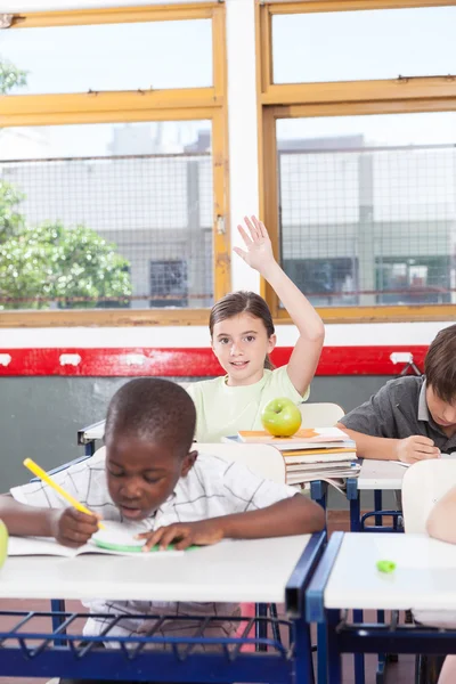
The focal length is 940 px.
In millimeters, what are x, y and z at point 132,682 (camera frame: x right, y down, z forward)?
(-149, 532, 1477)

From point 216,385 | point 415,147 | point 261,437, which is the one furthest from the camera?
point 415,147

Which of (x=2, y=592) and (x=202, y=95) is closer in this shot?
(x=2, y=592)

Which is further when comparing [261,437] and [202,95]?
[202,95]

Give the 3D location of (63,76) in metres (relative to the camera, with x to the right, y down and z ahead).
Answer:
(-0.82, -1.32, 4.70)

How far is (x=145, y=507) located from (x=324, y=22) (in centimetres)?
355

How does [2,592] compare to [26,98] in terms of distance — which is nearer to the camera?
[2,592]

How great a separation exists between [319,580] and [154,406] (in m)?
0.40

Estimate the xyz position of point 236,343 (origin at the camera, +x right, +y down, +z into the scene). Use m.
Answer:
(0.03, 0.01, 2.98)

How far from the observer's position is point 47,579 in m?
1.29

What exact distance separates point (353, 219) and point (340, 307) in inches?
17.1

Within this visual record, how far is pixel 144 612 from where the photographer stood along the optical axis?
153 cm

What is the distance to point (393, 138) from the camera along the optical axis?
454 centimetres

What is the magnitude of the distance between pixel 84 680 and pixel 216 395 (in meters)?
1.56

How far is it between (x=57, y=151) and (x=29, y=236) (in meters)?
0.46

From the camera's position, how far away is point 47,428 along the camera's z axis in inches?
187

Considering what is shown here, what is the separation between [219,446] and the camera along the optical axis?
2.12 m

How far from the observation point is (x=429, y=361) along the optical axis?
2.52 metres

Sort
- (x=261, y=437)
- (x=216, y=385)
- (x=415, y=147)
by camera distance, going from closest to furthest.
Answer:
(x=261, y=437)
(x=216, y=385)
(x=415, y=147)

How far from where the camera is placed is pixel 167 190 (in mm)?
4719

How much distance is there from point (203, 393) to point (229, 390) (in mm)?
83

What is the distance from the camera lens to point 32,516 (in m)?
1.52

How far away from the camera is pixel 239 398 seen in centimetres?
293
